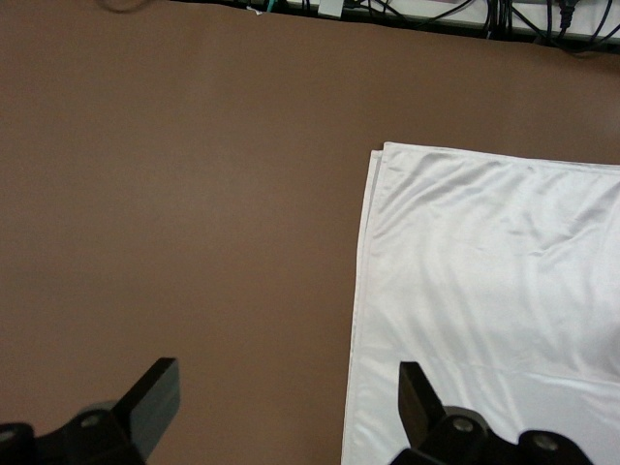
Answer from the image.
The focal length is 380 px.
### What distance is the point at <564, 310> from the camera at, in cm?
Somewhere near 60.4 cm.

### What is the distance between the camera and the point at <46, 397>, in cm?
Somewhere near 63.7 cm.

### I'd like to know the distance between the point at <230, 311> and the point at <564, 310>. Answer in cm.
That's roughly 54.7 cm.

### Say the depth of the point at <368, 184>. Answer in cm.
The point at <368, 184> sits about 61.5 cm away.

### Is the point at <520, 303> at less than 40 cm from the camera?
no

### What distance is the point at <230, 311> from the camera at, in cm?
Depth: 62.7 cm.

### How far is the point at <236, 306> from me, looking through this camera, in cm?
Its depth is about 62.6 cm.

